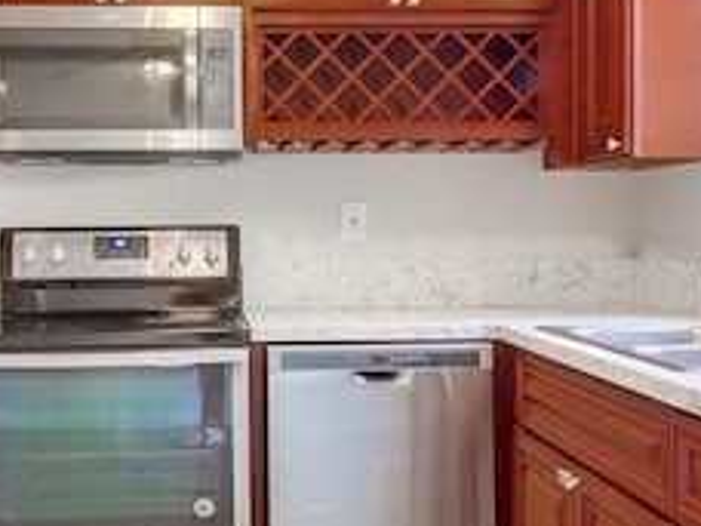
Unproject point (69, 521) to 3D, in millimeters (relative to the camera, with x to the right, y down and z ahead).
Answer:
(-726, 659, 2505)

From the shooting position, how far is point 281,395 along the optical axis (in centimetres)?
259

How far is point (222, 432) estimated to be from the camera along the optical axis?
8.40 feet

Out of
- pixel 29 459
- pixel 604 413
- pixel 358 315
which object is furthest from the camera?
pixel 358 315

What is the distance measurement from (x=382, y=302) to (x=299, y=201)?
1.39 ft

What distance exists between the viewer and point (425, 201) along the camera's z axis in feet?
10.6

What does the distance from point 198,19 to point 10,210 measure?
86 cm

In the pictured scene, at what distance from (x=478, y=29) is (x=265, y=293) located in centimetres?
105

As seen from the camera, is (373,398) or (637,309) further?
(637,309)

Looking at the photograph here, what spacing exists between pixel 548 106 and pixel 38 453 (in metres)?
1.79

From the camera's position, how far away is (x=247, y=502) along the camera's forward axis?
257 cm

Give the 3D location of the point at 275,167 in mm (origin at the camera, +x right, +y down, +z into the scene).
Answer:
(-248, -310, 3143)

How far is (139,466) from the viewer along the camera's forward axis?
8.29ft

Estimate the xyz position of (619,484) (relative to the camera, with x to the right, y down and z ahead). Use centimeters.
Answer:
(51, 43, 198)

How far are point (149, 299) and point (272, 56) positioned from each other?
2.71 feet

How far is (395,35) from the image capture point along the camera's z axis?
9.93ft

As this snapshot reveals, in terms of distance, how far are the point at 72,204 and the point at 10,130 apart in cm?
40

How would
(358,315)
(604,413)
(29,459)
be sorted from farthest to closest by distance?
(358,315), (29,459), (604,413)

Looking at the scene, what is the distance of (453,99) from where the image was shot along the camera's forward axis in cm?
309

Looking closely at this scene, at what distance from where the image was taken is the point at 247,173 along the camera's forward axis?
313 cm

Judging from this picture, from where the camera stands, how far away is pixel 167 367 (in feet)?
8.26

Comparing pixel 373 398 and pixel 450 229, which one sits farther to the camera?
pixel 450 229
